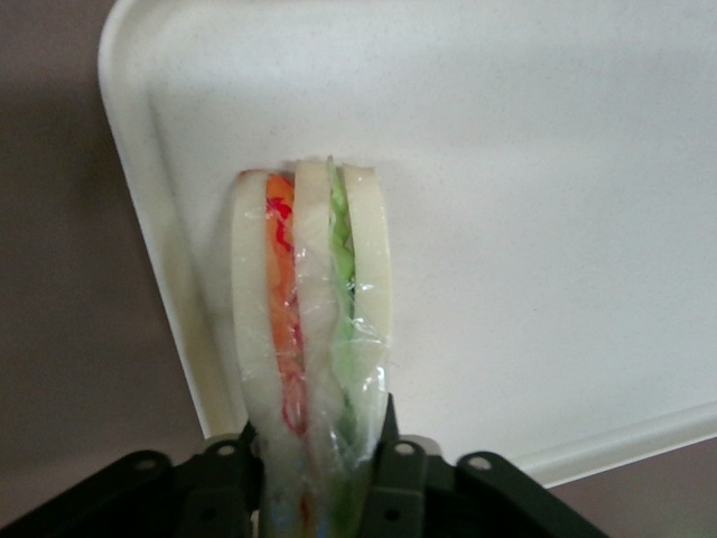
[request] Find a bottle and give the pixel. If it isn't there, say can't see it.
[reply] can't see it
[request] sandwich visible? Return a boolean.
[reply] True
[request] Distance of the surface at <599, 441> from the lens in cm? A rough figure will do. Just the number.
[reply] 28
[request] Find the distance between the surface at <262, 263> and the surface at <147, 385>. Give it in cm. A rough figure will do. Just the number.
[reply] 10
